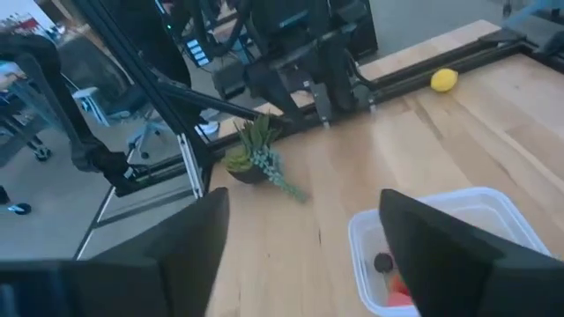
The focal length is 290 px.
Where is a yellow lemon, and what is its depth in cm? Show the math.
Position in the image: (445, 77)
Endpoints: (444, 69), (444, 92)
Apparent size = 92 - 69 = 23 px
Real size ≈ 4.8 cm
Distance = focal length * real size / apparent size = 290 * 4.8 / 23 = 60.5 cm
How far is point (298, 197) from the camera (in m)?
0.529
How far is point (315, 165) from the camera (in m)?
0.579
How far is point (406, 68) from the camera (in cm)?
67.7
